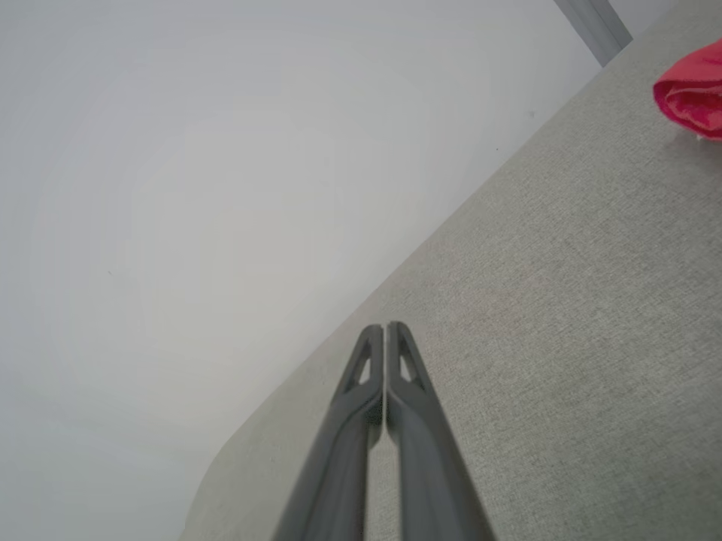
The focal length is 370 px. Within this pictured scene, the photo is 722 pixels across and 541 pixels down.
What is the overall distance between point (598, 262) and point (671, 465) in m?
0.11

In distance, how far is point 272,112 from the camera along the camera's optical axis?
1.627 ft

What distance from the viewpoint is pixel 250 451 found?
533 millimetres

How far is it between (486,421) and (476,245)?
0.16 meters

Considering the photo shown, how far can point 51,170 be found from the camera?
501 millimetres

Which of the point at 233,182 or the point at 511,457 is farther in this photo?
the point at 233,182

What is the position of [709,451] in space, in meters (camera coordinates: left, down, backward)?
(-0.134, 0.070, -0.135)

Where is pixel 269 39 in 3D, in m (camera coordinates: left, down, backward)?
(0.114, -0.288, -0.464)

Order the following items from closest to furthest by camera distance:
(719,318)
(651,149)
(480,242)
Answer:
(719,318), (651,149), (480,242)

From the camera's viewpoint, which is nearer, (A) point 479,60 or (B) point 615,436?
(B) point 615,436

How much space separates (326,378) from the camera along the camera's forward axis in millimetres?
437

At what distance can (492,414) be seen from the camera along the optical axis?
218 mm

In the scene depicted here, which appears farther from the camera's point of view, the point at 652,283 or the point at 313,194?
the point at 313,194

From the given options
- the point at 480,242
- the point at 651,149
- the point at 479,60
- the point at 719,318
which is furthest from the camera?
the point at 479,60

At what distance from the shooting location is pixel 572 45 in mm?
473

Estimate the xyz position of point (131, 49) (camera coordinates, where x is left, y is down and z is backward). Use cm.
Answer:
(28.1, -27.1, -45.8)

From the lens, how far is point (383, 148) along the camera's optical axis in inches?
20.51

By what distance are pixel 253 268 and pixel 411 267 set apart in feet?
0.88

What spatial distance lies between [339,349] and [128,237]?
346mm

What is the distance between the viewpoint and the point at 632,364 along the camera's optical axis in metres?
0.17

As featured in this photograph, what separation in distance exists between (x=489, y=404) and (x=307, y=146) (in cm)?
41.3

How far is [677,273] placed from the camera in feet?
0.58

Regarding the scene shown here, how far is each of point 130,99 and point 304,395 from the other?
0.44 m
